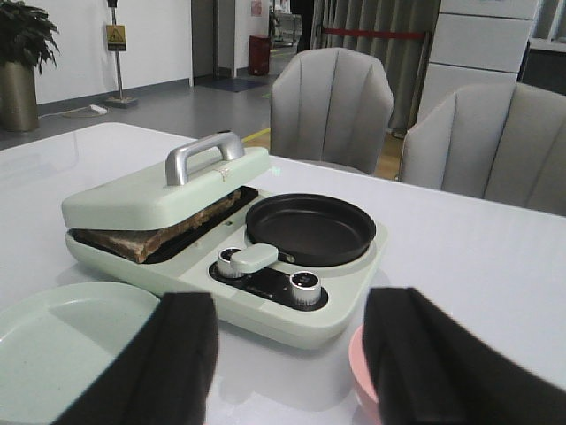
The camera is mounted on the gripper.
Does the gap between the lens and the spot at pixel (346, 64) exceed 130 in? Return JSON.
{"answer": false}
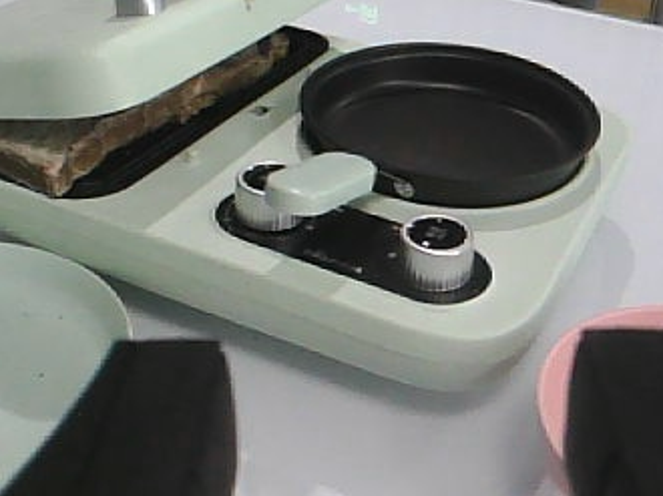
Does the gap between the lens and the spot at pixel (529, 67) exceed 50 in? Return JSON.
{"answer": false}
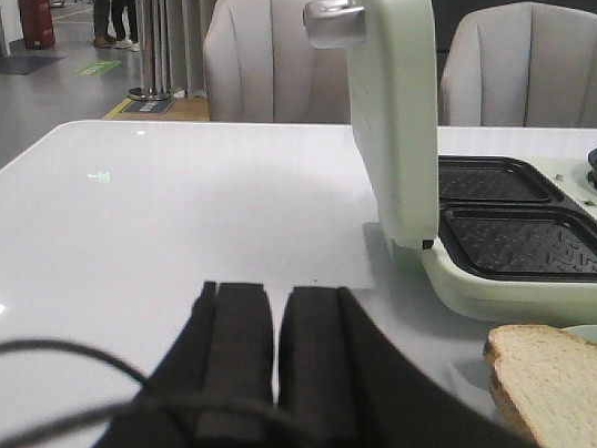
Does the gap between the lens and the spot at pixel (211, 54) exceed 40 in? Return JSON.
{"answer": true}
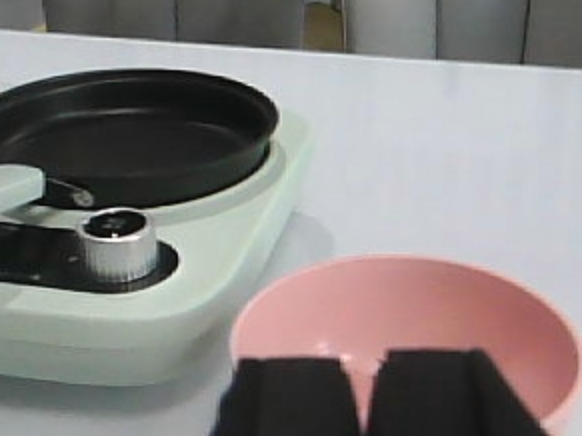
Does the gap between the lens and the spot at pixel (291, 375) exceed 11 in? Return JSON.
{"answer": false}
